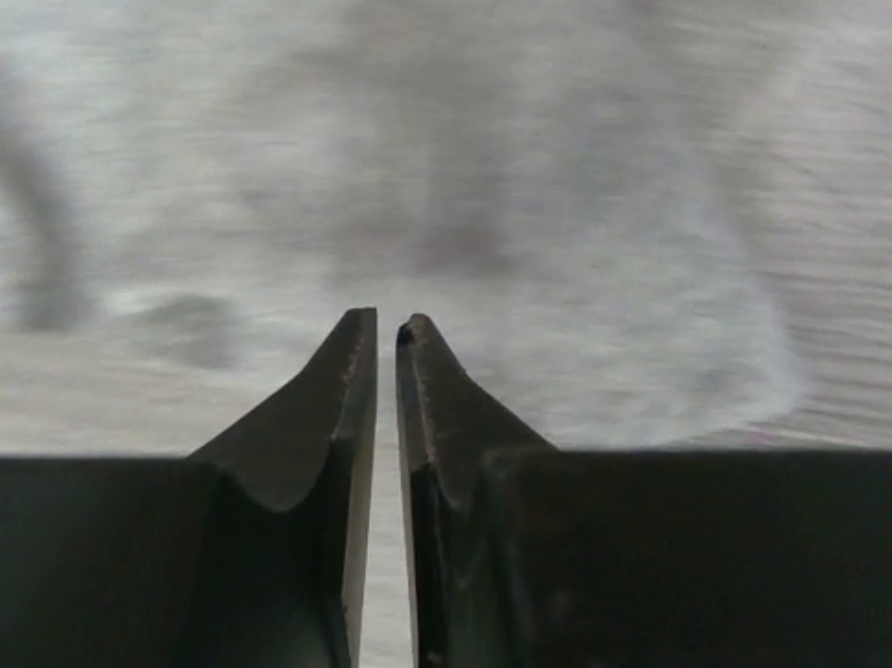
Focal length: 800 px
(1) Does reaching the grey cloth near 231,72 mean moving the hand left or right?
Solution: left
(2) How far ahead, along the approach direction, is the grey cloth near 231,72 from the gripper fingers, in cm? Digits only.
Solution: 5.1
